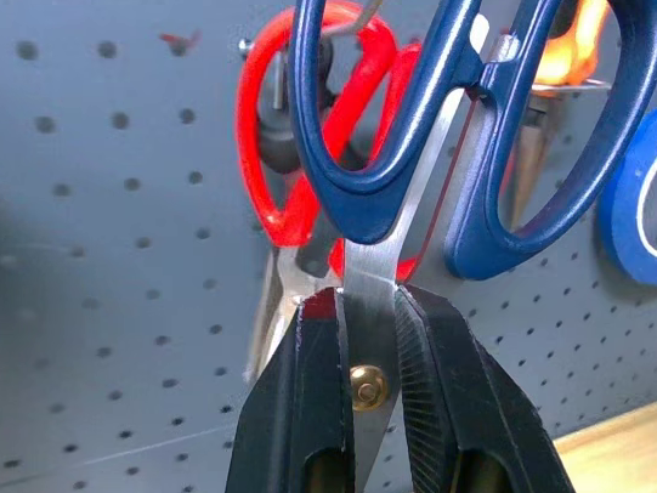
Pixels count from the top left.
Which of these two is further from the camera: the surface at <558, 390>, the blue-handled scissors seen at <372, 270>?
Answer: The surface at <558, 390>
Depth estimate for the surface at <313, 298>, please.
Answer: Around 9.4 centimeters
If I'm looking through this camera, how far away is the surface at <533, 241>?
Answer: Around 10.3 centimeters
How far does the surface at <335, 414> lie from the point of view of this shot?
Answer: Around 6.4 centimeters
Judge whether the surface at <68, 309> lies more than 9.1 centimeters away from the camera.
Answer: Yep
